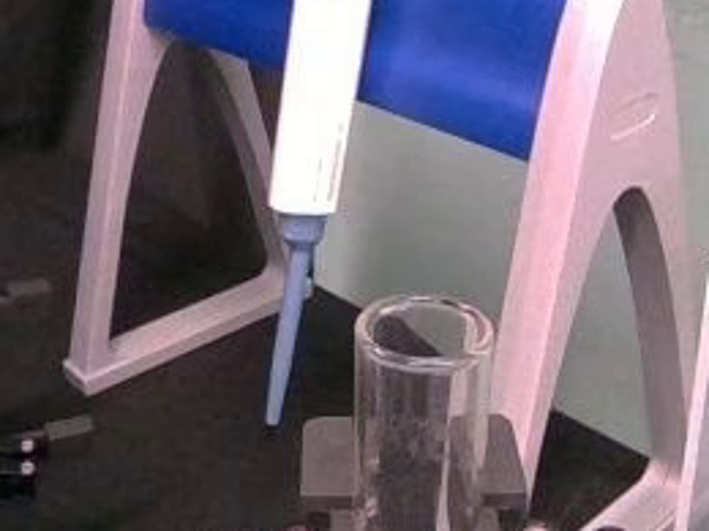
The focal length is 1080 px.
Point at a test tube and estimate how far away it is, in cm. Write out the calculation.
Position in the image: (410, 330)
Edges: (358, 484), (478, 484)
Apparent size = 478 - 358 = 120 px
True size: about 1.6 cm
Depth = focal length * true size / apparent size = 1080 * 1.6 / 120 = 14.4 cm
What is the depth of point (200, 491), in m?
0.532
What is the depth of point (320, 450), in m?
0.151
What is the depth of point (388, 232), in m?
1.079
